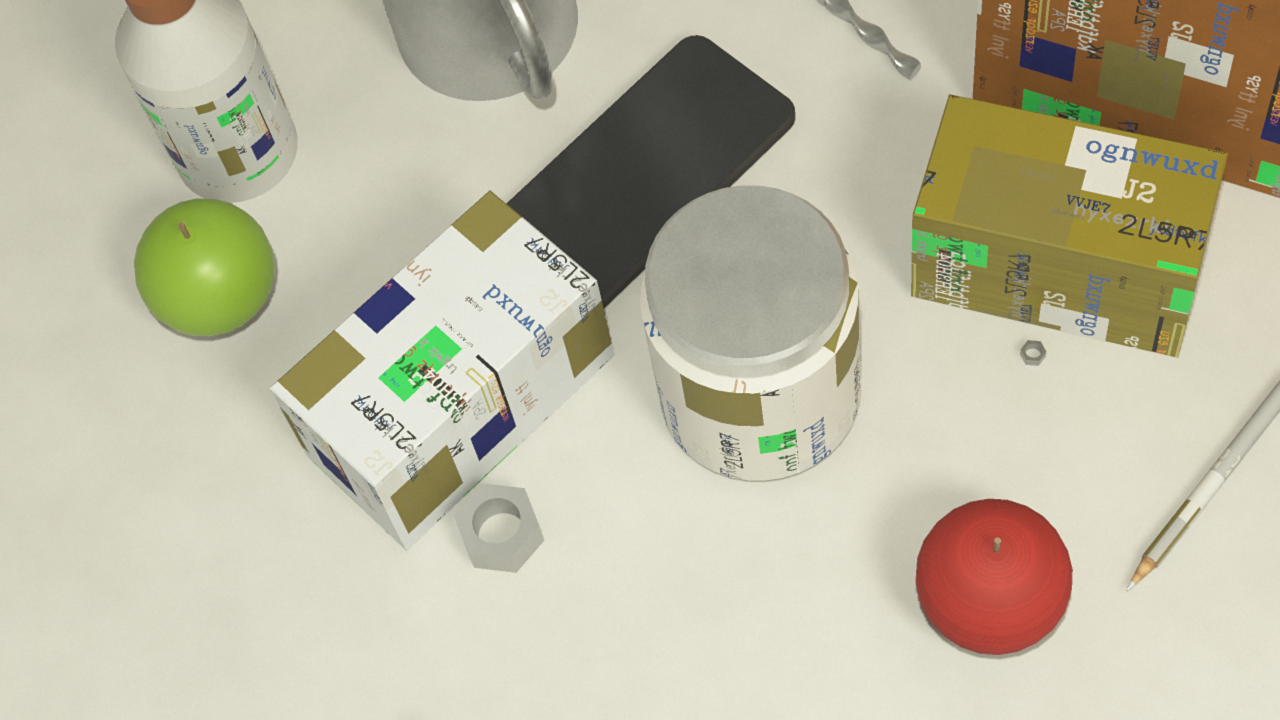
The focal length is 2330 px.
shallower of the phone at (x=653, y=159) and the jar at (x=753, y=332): The jar.
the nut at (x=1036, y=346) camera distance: 100.7cm.
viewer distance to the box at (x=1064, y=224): 95.1cm.
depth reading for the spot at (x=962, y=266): 98.7cm.
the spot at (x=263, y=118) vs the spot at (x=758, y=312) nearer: The spot at (x=758, y=312).
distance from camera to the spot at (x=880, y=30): 108.0cm.
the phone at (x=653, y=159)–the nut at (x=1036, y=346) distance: 19.4cm.
